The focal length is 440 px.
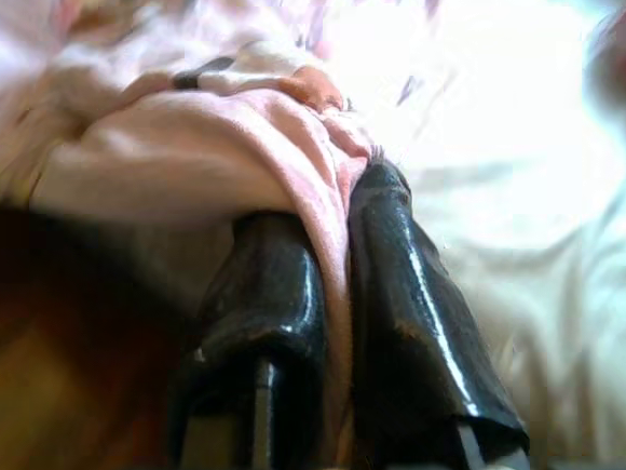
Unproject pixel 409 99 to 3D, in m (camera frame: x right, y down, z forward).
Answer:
(0.143, -0.201, 0.643)

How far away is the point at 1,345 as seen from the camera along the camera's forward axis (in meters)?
0.830

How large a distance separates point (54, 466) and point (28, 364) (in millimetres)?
195

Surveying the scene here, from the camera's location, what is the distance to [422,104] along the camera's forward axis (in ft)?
2.137

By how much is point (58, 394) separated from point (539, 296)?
857 mm

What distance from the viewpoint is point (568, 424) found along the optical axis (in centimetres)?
45.3

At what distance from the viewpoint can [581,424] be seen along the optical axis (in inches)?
17.91

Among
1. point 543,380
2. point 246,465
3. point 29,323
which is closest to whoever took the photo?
point 246,465

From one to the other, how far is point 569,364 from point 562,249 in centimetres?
16.1

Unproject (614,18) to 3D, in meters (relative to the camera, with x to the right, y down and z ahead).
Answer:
(0.597, -0.428, 0.859)

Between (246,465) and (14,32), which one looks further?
(14,32)

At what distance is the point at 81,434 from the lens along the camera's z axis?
82.2 centimetres

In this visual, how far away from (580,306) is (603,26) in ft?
2.226

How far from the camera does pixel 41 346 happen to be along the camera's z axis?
84.3 centimetres

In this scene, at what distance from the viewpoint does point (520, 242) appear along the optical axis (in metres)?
0.550

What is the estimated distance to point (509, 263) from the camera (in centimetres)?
52.5

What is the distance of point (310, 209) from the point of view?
64mm

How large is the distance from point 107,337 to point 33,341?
0.453ft

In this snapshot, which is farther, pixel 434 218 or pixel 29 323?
pixel 29 323

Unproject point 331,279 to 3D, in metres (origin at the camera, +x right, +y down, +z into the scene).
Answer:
(0.002, 0.006, 0.059)

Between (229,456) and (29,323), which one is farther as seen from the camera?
(29,323)

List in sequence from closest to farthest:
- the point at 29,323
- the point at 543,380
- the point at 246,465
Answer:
the point at 246,465
the point at 543,380
the point at 29,323

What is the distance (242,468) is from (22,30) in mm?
591
